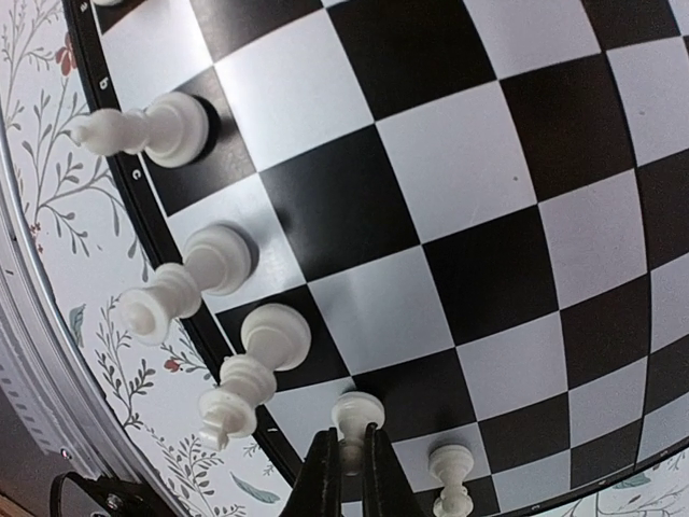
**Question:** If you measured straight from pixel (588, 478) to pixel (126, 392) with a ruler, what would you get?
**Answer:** 21.2 cm

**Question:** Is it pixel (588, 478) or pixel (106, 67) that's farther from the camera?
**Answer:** pixel (588, 478)

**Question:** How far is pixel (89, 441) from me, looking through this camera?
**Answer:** 17.0 cm

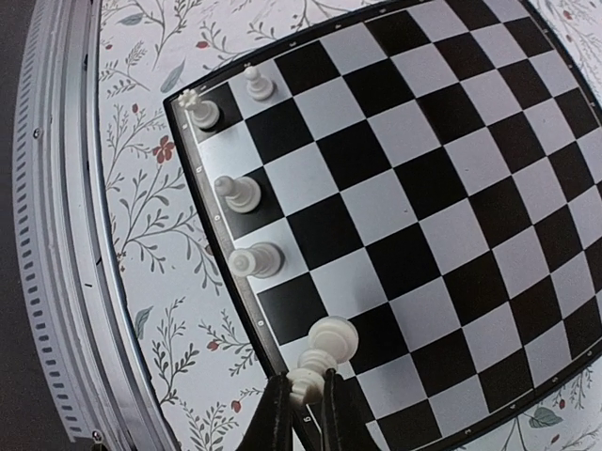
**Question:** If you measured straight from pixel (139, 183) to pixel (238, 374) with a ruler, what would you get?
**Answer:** 14.5 cm

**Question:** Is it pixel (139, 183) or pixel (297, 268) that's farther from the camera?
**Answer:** pixel (139, 183)

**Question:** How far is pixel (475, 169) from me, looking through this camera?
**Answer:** 15.9 cm

